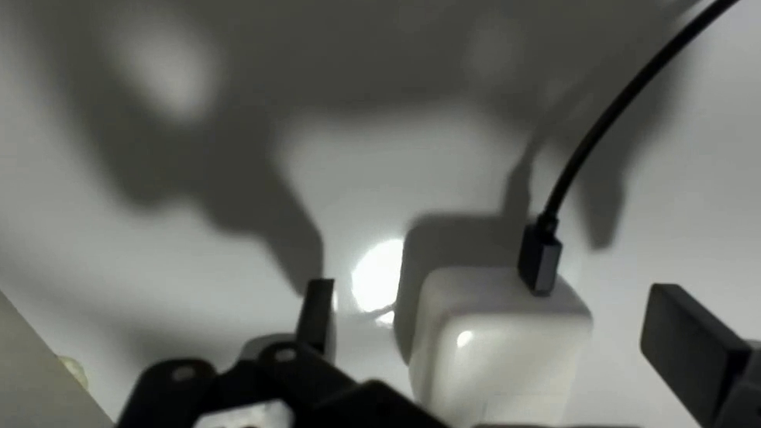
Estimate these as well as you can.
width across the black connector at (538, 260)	1.1 centimetres
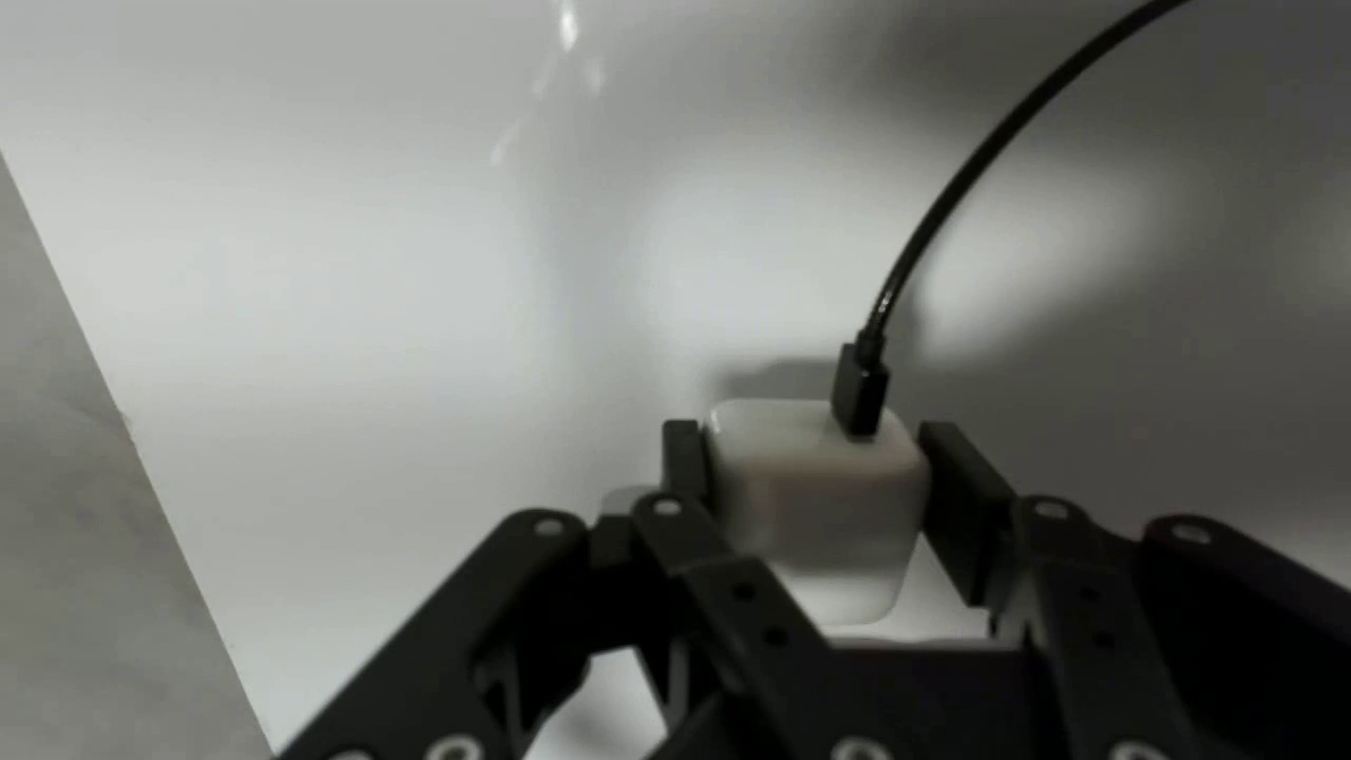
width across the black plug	1.1 centimetres
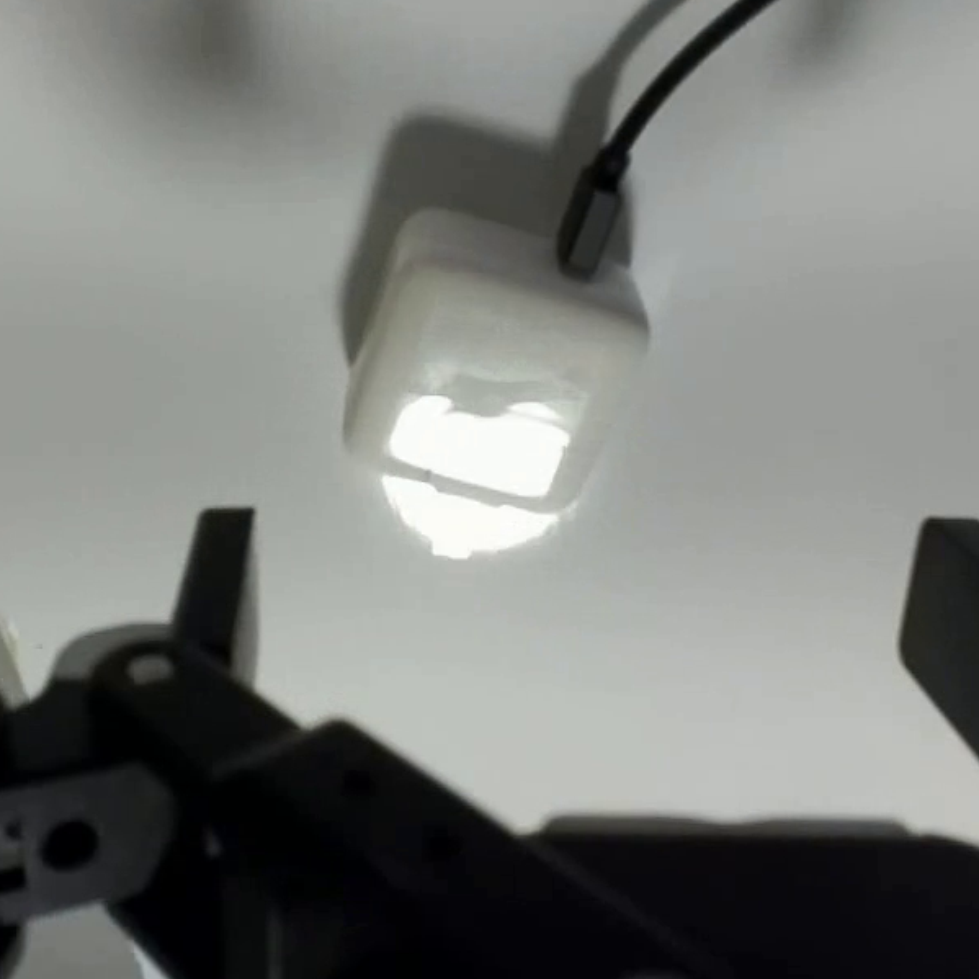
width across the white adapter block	4.4 centimetres
